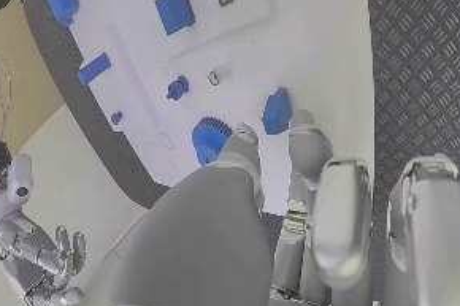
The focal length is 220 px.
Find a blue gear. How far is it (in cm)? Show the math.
Pixel: (210, 133)
Edges: (197, 157), (218, 121)
Span in pixels = √((218 - 197)² + (157 - 121)²) = 42 px
Actual span ≈ 3.9 cm
Depth = focal length × actual span / span in pixels = 220 × 3.9 / 42 = 20.4 cm
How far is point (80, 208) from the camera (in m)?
1.042
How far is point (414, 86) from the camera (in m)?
0.100
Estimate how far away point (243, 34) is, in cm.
12.8
